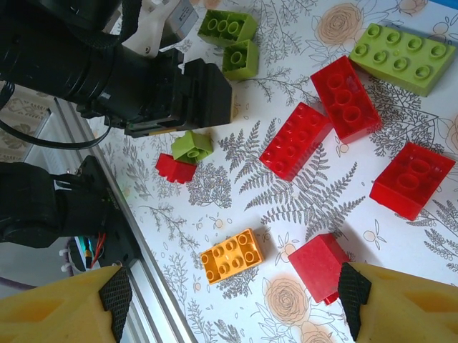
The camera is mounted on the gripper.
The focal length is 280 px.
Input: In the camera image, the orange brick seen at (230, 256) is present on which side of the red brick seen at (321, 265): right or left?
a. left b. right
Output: a. left
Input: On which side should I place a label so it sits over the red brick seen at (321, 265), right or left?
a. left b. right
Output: b. right
